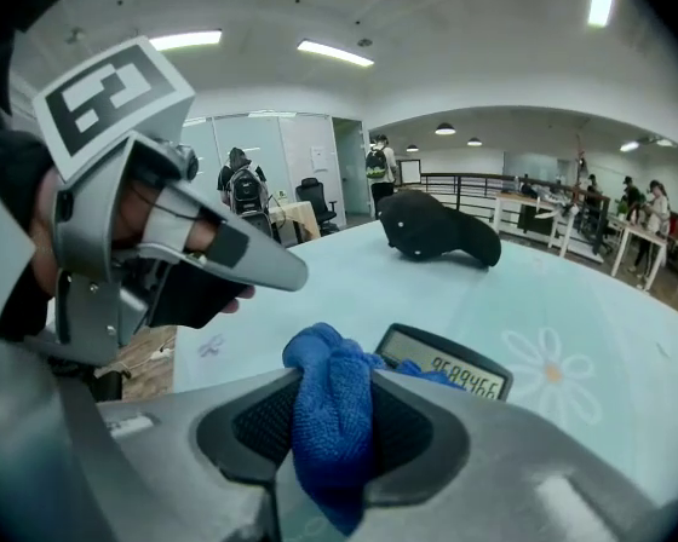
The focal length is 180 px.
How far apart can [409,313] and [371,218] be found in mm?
4487

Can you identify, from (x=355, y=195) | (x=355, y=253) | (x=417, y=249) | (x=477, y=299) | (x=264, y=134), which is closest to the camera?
(x=477, y=299)

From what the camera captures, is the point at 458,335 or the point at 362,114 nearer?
the point at 458,335

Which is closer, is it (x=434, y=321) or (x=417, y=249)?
(x=434, y=321)

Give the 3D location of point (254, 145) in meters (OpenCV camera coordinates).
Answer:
(-1.377, -2.091, 2.548)

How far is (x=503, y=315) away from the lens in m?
0.217

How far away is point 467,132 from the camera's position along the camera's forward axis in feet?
13.995

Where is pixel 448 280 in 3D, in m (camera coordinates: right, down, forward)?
(0.208, 0.016, 0.318)

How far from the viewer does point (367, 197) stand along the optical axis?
14.823ft

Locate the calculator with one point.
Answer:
(446,365)

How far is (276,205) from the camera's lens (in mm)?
2907

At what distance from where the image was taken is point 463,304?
0.833ft

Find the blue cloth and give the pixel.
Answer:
(323, 358)

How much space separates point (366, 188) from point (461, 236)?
15.097 feet

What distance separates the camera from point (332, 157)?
11.229ft

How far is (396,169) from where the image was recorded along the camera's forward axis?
2.969 metres

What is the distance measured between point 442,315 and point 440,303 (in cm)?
3.0

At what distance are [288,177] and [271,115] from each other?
1.148 meters

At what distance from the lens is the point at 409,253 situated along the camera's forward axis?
0.360 m
